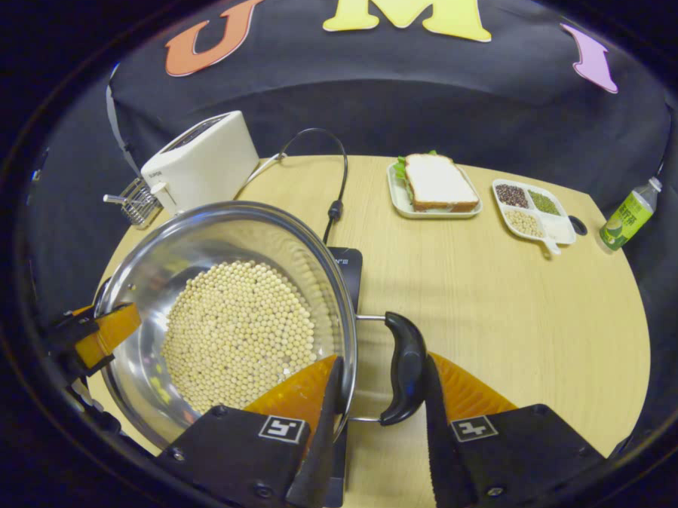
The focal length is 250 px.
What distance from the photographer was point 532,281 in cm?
26.3

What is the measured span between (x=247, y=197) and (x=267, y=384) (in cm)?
37.3

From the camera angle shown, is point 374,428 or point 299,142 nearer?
point 374,428

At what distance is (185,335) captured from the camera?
0.214m

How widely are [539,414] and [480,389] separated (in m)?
0.039

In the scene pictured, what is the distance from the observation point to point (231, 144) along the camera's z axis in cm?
38.0

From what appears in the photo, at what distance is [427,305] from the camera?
0.885ft

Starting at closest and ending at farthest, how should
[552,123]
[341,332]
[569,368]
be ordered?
[341,332], [569,368], [552,123]

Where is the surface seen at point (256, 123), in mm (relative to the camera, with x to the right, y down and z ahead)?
(-225, -378, 512)

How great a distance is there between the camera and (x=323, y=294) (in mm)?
182

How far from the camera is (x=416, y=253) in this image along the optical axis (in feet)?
1.044

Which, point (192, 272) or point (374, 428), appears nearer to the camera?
point (374, 428)

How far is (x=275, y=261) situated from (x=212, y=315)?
0.098 metres

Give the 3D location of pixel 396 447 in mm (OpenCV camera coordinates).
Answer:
(49, 229, 170)

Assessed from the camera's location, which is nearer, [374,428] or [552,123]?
[374,428]

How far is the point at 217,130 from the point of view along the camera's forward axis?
13.05 inches

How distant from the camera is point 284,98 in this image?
1.487 feet

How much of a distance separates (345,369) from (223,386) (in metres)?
0.144

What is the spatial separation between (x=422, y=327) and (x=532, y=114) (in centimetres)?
61.7

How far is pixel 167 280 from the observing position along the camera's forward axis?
23.7cm

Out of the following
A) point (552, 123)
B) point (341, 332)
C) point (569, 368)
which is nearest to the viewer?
point (341, 332)

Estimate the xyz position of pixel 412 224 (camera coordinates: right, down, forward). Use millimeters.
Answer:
(111, -52, 350)

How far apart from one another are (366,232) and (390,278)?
0.295 feet
